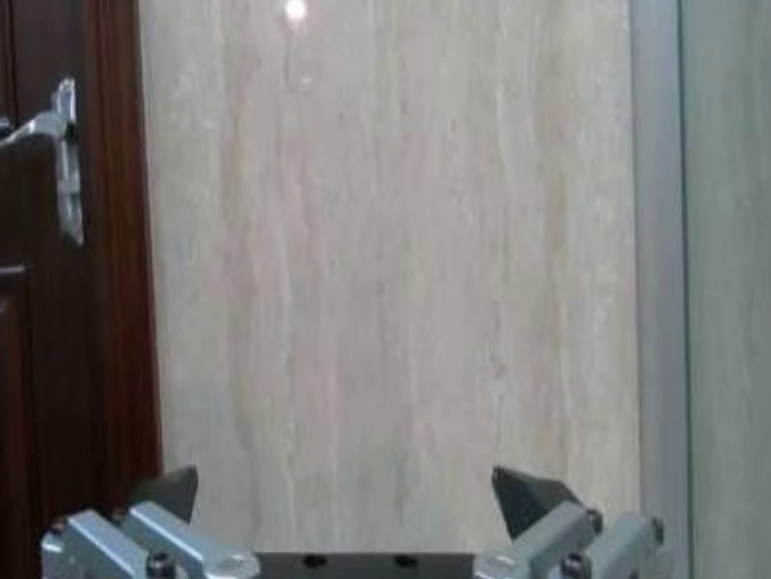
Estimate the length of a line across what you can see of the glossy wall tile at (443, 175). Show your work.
Physical size ≈ 49.9 cm
Endpoints: (151, 183), (630, 171)
Size in pixels = √((630 - 151)² + (183 - 171)²) = 479 px
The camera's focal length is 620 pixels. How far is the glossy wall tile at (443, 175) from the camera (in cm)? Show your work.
Depth = focal length · physical size / size in pixels = 620 · 49.9 / 479 = 64.6 cm
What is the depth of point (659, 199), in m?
0.604
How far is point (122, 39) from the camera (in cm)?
62.6
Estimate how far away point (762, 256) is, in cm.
62.9
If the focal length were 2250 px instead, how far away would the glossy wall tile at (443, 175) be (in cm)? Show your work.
Depth = focal length · physical size / size in pixels = 2250 · 49.9 / 479 = 234.4 cm
